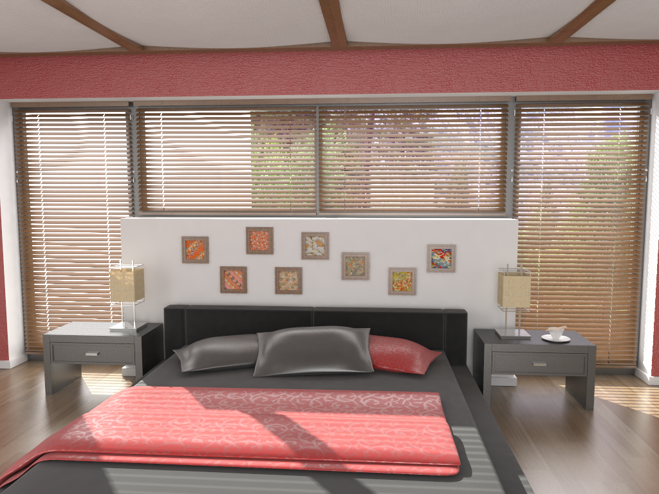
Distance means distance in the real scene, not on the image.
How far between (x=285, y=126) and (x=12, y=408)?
270 cm

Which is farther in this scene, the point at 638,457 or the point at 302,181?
the point at 302,181

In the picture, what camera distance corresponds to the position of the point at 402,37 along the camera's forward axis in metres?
3.54

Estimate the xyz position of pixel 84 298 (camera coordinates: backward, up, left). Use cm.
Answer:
(-464, -42, 199)

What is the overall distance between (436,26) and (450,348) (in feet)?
6.88

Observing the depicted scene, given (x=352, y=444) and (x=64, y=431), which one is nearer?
(x=352, y=444)

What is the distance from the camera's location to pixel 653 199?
13.6 ft

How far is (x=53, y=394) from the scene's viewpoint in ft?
13.0

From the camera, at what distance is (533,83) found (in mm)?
4022

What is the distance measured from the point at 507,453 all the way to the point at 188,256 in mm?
2610

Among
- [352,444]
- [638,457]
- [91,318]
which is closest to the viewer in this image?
[352,444]

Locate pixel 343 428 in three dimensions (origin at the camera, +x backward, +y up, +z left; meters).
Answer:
(-2.51, -0.80, -0.06)

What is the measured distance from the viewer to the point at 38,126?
451 centimetres

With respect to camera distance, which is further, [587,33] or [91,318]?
[91,318]

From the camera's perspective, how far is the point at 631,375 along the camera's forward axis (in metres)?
4.36

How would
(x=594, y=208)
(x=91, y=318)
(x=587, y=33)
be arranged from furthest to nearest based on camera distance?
1. (x=91, y=318)
2. (x=594, y=208)
3. (x=587, y=33)

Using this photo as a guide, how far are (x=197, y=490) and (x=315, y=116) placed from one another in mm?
2975

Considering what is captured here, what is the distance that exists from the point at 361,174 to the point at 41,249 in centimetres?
269

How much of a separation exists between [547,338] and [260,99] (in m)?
2.68

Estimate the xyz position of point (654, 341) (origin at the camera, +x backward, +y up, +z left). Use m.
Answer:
(-4.12, -0.69, -2.35)

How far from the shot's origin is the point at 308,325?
402 cm

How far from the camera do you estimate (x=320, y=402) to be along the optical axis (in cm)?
287

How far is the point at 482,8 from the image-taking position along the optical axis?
9.49ft
